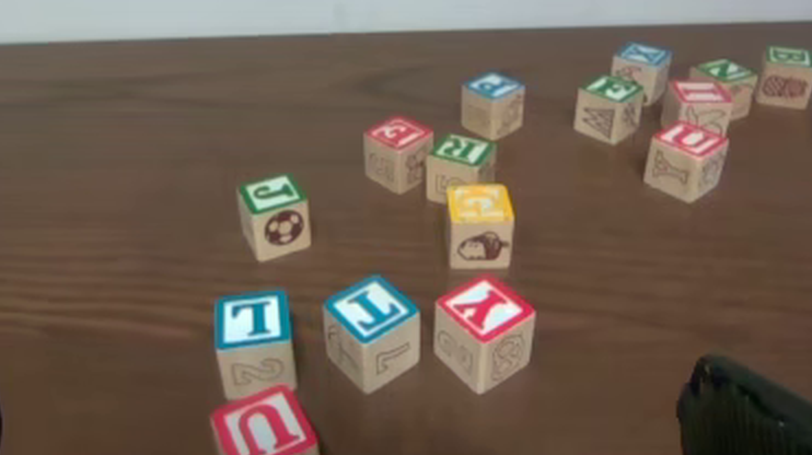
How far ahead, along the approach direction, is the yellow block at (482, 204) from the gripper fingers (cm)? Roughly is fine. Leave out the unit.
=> 23
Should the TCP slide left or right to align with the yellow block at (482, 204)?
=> right
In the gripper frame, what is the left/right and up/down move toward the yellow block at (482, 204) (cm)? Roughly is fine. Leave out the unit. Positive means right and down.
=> [7, 11]
